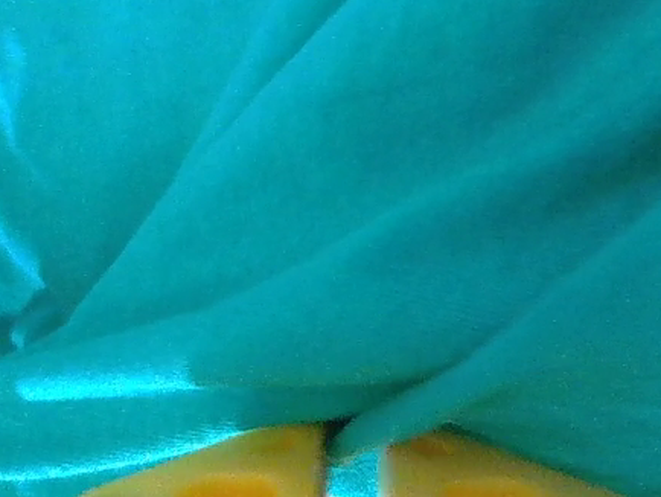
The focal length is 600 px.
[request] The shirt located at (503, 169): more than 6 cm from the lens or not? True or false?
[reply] true
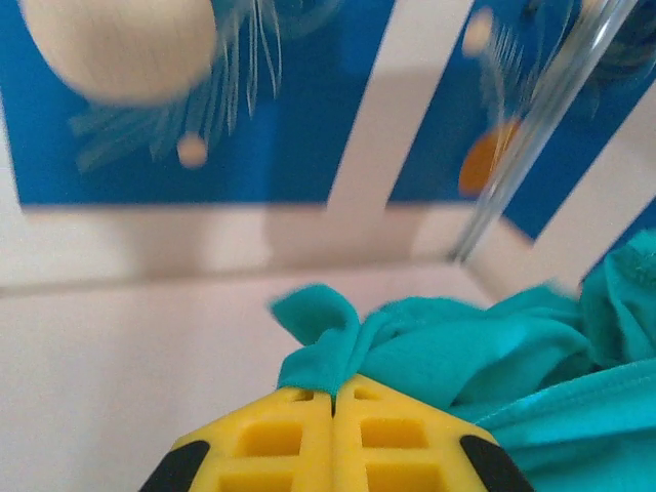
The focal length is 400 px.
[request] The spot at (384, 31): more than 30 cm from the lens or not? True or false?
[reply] true
